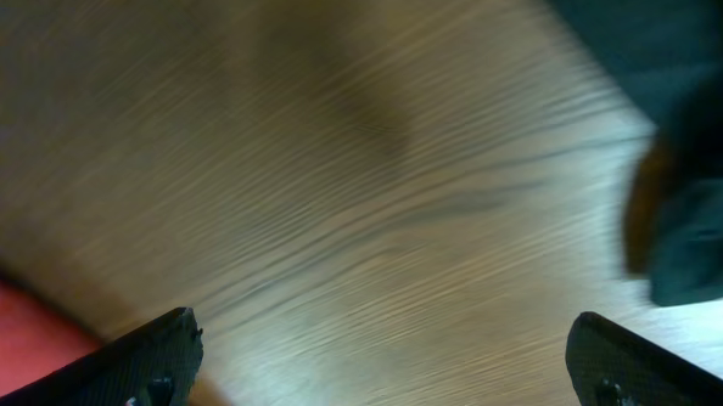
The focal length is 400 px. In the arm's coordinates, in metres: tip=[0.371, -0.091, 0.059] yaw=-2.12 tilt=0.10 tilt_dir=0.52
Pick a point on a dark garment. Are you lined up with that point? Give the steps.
Dark garment: pixel (702, 151)
Where the gripper would land: (400, 209)
Offset right in the image: about 0.102 m
Offset up in the image: about 0.030 m
Image right, in the arm's axes = (cos(yaw), sin(yaw)) = (cos(-2.12), sin(-2.12)) = (-0.522, -0.853)
Image up, in the arm's axes = (-sin(yaw), cos(yaw)) = (0.853, -0.522)
Move = offset right * image right + offset up * image up = 0.102 * (-0.522, -0.853) + 0.030 * (0.853, -0.522) = (-0.028, -0.103) m
Goal = tip + move = (0.371, -0.091) + (-0.028, -0.103) = (0.343, -0.194) m
Length of the move = sqrt((-0.028)^2 + (-0.103)^2) = 0.107 m
Lined up (within 0.02 m)? 0.107 >= 0.02, so no
